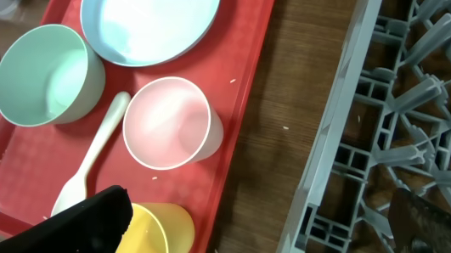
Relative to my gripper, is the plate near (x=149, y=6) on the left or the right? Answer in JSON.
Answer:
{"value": "left"}
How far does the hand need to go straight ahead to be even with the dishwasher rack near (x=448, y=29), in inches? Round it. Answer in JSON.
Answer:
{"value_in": 5}
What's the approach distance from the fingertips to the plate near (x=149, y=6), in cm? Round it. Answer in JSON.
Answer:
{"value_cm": 30}
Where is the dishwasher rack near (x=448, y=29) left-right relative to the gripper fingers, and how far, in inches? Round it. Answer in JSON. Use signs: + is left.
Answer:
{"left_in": -6}
